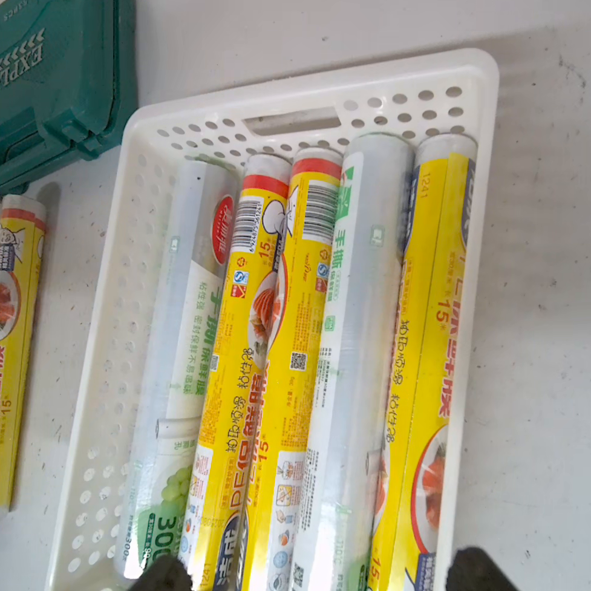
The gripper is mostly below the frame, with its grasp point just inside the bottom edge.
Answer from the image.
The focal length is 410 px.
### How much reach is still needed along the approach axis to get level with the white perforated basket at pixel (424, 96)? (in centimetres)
20.5

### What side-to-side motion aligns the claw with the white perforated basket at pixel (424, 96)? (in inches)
right by 2.6

